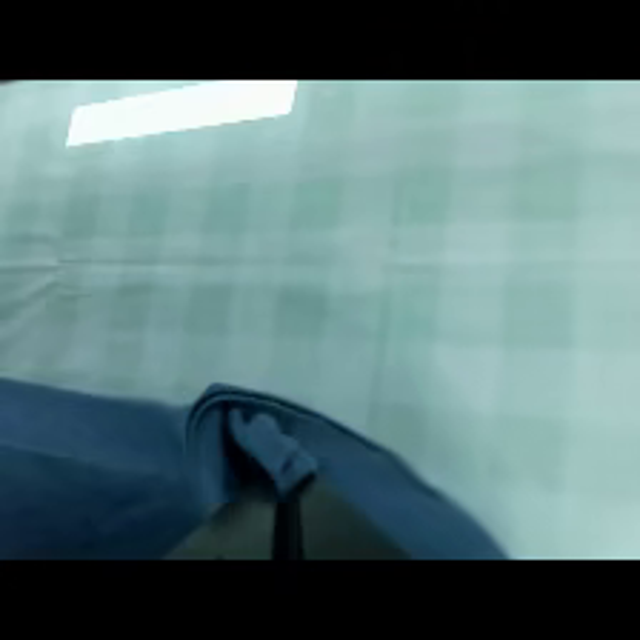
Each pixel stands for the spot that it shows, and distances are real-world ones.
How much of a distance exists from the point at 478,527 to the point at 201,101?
0.401 meters

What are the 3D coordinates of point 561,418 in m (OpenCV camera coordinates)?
(0.161, 0.036, 0.373)

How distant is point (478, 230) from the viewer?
16.66 inches

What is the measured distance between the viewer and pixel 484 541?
0.375m

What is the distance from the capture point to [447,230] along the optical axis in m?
0.435

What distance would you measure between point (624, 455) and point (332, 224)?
0.243 m

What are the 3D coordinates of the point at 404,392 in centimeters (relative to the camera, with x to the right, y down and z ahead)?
(8.1, 2.4, 41.9)

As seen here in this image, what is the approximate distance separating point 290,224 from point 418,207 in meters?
0.099

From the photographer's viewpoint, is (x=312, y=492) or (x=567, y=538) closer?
(x=312, y=492)

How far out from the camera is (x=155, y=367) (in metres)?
0.519

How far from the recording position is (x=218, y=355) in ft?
1.620

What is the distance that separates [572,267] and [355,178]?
0.540 ft

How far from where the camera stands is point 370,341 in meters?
0.440

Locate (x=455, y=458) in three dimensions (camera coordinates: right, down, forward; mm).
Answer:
(107, 62, 394)

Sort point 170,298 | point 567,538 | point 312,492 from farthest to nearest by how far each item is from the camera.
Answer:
point 170,298
point 567,538
point 312,492

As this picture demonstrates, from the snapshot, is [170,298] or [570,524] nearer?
[570,524]

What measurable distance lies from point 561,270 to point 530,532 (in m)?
0.156

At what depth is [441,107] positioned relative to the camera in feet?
1.493

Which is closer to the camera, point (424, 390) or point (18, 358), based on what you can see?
point (424, 390)

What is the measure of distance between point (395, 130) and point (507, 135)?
0.257 ft

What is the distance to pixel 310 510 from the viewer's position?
0.516 ft

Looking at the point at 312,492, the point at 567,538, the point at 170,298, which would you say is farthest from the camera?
the point at 170,298

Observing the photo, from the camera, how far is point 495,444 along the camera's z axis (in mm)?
385
